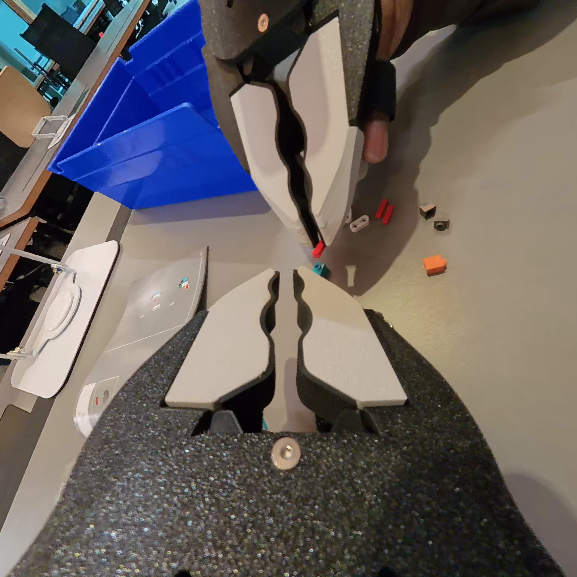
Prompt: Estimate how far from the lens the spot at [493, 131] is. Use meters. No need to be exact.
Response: 0.17 metres

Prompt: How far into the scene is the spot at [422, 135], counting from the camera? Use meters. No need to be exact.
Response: 0.19 metres

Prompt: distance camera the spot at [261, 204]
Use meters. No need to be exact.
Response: 0.26 metres

